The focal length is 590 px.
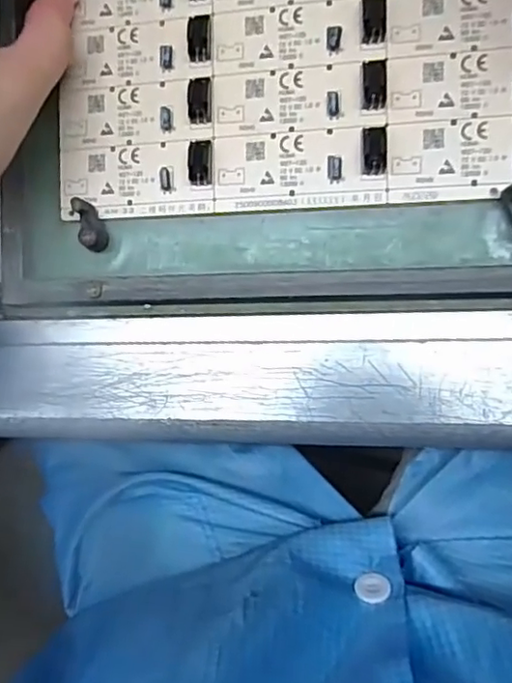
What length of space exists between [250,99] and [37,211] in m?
0.10

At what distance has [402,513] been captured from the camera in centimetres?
42.2

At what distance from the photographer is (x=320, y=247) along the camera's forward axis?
0.756ft

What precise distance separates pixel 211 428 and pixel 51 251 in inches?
3.88

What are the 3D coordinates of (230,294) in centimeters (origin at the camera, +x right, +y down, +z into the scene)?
(-1.1, -1.8, 22.2)

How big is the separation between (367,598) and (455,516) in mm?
99

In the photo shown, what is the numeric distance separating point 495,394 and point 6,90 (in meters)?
0.20

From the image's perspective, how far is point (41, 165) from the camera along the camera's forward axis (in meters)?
0.24

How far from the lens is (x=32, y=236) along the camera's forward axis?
237mm

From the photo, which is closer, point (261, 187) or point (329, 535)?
point (261, 187)

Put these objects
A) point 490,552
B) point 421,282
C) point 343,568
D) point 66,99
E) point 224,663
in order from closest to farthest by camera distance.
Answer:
point 421,282
point 66,99
point 224,663
point 343,568
point 490,552

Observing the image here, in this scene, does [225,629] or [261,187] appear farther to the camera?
[225,629]

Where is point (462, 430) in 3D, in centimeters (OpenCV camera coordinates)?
(7.1, 3.1, 21.6)

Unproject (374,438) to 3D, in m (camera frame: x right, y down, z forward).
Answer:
(0.041, 0.035, 0.220)

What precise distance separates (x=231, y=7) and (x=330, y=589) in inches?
11.81

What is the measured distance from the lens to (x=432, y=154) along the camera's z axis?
0.23 m

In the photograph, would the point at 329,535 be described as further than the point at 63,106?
Yes

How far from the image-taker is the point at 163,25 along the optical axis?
0.23 meters

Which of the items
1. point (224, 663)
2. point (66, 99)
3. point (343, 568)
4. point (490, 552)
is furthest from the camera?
point (490, 552)

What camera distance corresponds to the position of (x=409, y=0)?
0.22 metres

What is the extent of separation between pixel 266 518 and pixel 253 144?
1.003ft

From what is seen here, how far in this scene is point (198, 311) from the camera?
233 millimetres

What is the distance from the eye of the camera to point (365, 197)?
0.746 feet
